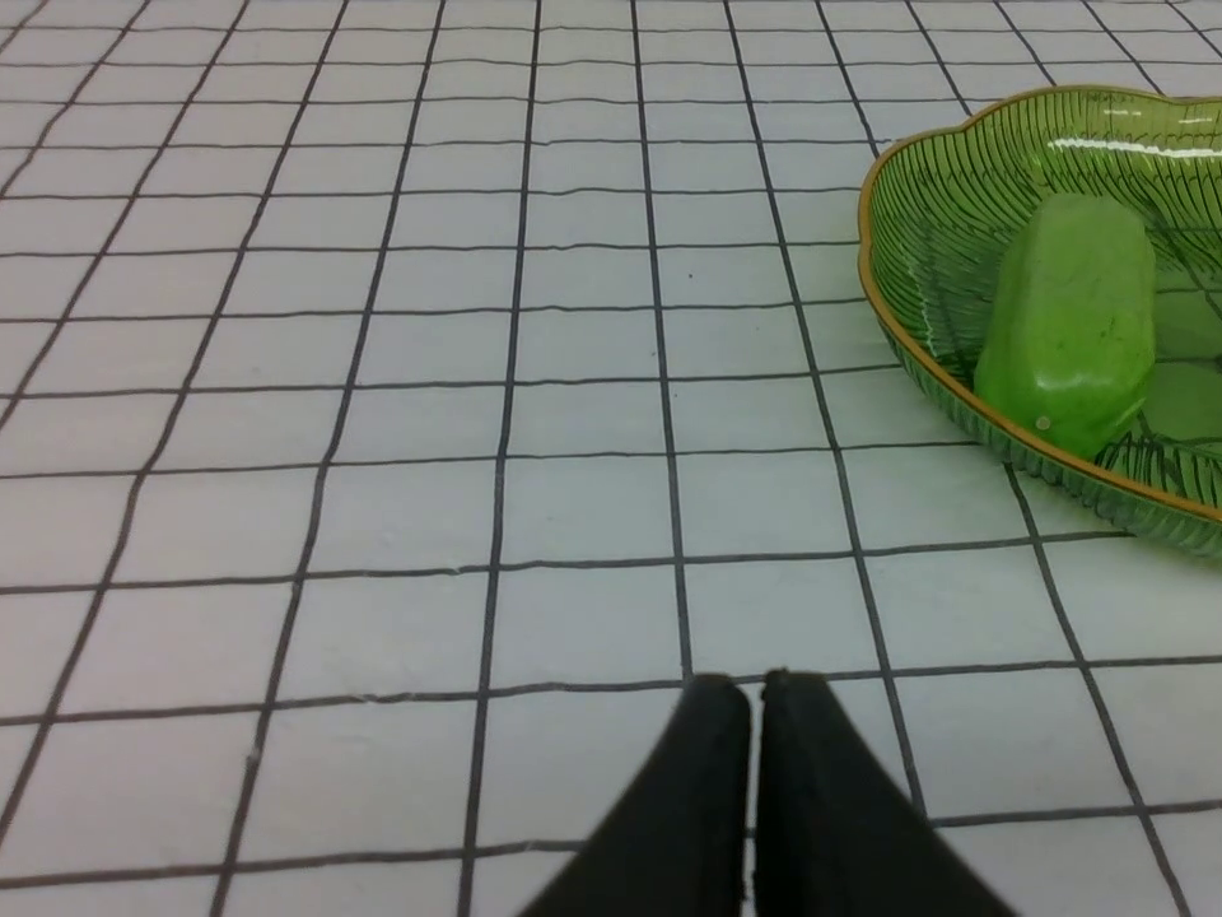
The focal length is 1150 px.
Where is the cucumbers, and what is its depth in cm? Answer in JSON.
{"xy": [1071, 320], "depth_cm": 31.5}
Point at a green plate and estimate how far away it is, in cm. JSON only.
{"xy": [932, 205], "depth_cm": 41.0}
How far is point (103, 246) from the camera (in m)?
0.401
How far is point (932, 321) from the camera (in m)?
0.379
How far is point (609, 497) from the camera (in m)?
0.322
